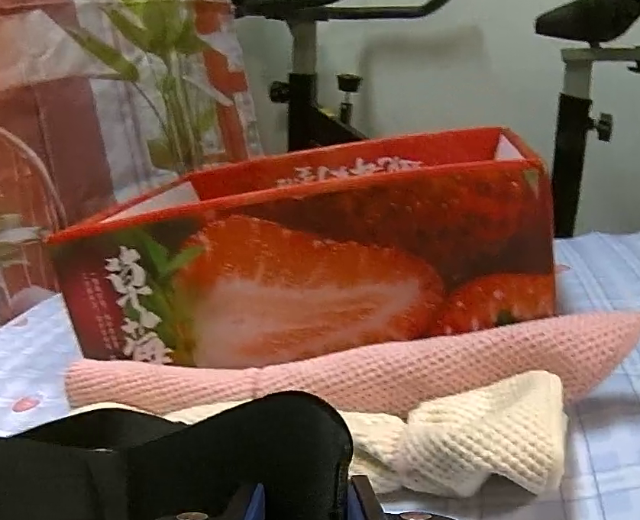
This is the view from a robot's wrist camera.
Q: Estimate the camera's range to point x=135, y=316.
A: I'd say 34.0 cm.
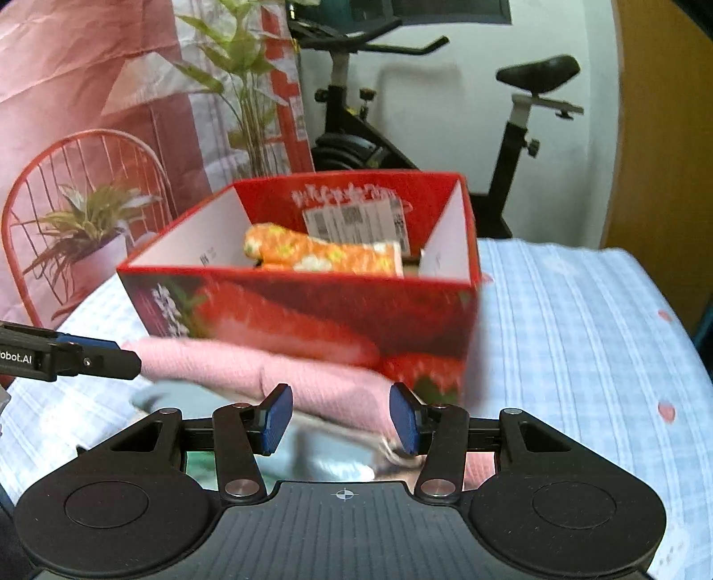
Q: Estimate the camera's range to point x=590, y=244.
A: I'd say 75.9 cm.
